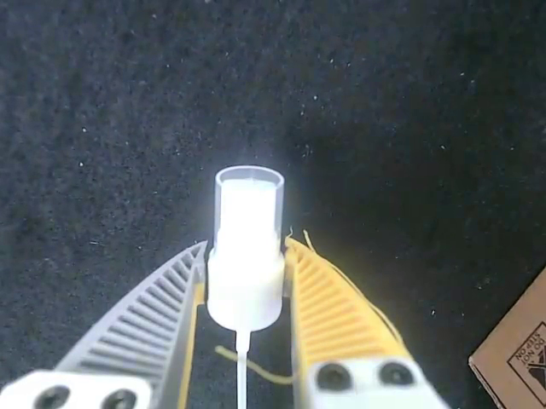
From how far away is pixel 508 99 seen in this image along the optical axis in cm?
13.5

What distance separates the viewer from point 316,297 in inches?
4.09

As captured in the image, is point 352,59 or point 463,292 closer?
point 352,59

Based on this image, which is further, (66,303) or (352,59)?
(66,303)

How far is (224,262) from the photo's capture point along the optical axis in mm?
114

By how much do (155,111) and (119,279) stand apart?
0.226 ft

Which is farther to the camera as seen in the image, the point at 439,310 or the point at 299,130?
the point at 439,310

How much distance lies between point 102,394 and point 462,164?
0.439 feet

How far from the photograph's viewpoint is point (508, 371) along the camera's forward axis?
0.506 feet

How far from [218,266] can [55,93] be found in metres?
0.08

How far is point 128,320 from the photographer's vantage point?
9.1 centimetres

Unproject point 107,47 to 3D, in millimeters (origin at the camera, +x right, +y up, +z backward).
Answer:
(-50, 49, -125)

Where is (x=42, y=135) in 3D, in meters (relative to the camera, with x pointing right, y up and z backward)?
(-0.076, 0.022, -0.134)

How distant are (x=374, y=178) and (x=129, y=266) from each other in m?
0.10

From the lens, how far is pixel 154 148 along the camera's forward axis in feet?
0.45

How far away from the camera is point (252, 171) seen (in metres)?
0.12

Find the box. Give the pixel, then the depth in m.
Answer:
[515, 353], 0.154 m

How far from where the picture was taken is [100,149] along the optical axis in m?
0.14
